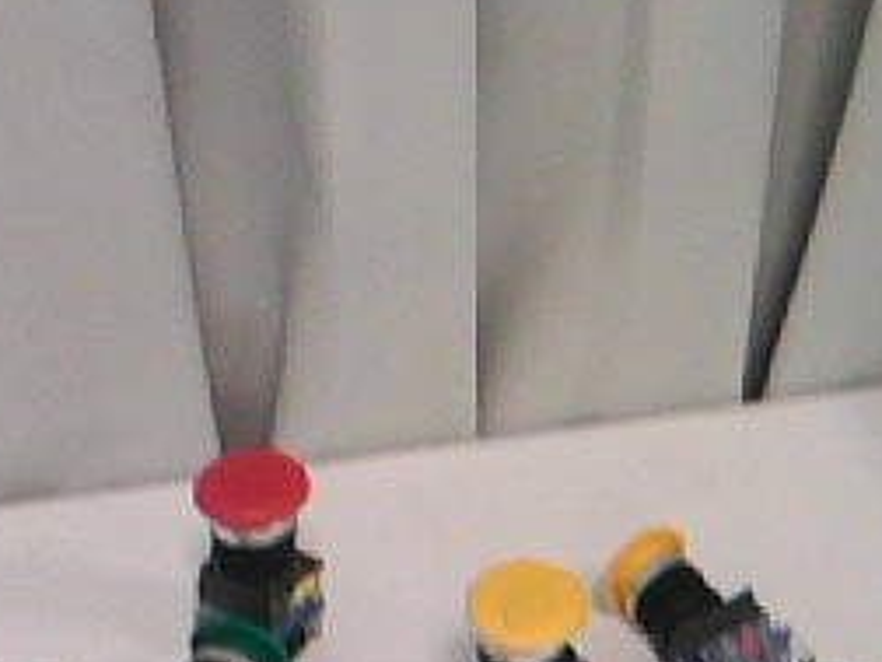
(1) Depth estimate for the yellow button at (530, 604), please.
Solution: 53.3 cm or so.
(2) How wide is the yellow button at (530, 604) where the fingers would close on it?
Solution: I'd estimate 3.7 cm.
